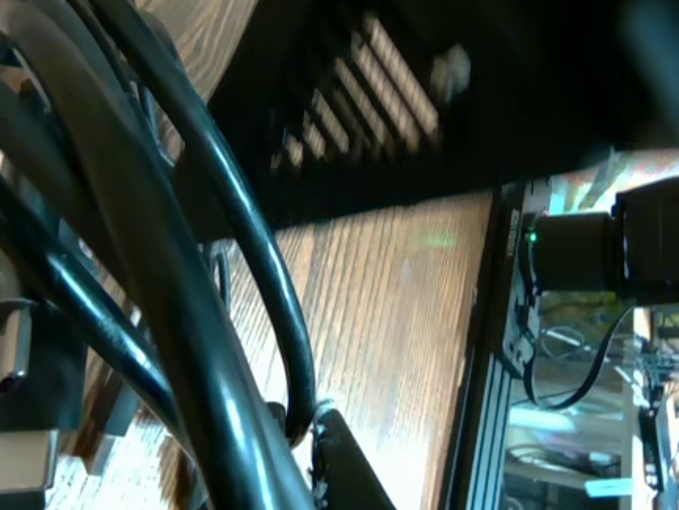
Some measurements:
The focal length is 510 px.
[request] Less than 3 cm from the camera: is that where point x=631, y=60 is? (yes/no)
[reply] no
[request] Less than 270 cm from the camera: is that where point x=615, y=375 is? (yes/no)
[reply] yes
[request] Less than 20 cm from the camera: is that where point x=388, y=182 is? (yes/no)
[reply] yes
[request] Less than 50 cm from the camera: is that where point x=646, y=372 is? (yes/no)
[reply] no
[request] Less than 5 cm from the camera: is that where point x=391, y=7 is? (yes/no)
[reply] no
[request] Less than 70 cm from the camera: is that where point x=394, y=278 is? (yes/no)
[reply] yes
